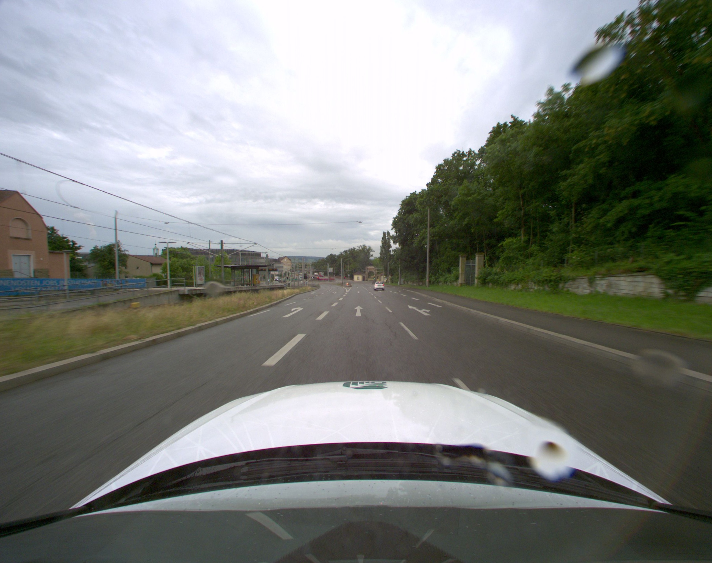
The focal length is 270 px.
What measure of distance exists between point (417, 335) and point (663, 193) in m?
13.5

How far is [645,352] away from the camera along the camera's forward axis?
5084 millimetres

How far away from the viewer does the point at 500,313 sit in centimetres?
1115

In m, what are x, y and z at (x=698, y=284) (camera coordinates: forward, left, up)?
(9.55, -12.09, -0.14)

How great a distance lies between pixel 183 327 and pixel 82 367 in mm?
3714

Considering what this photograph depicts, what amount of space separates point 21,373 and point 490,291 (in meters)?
23.8

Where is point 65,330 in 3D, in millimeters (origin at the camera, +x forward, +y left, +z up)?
(7104, 7881, -1321)

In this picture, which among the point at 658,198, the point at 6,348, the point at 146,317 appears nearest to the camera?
the point at 6,348

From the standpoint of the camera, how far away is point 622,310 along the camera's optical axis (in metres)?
8.81

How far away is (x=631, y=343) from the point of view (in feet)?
19.0

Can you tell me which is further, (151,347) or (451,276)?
(451,276)

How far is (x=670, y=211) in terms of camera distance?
13.0 meters

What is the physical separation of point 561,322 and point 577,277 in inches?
332

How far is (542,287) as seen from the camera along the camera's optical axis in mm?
17672

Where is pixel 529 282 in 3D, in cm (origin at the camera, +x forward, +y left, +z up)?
(1906, -1204, -17)

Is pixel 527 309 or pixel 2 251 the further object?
pixel 2 251

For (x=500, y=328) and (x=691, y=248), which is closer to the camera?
(x=500, y=328)

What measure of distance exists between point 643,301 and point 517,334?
285 inches

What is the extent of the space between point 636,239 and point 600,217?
3.03 metres

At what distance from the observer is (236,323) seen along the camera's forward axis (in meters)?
10.6

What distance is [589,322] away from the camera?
8.52 meters

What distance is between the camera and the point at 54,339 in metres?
6.41

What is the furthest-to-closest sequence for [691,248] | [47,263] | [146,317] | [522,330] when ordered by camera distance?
[47,263] → [691,248] → [146,317] → [522,330]
